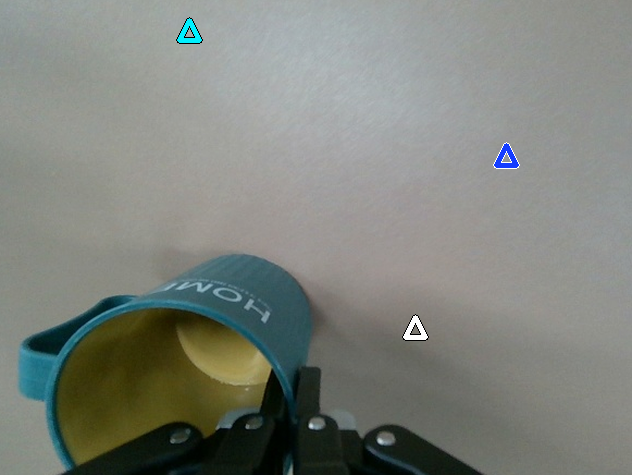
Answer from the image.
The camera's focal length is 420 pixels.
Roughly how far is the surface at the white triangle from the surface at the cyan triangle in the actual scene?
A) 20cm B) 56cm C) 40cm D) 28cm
A

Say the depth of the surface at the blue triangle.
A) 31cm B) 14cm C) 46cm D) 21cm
D

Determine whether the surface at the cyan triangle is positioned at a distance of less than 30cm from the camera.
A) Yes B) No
A

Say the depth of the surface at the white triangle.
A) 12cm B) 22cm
B

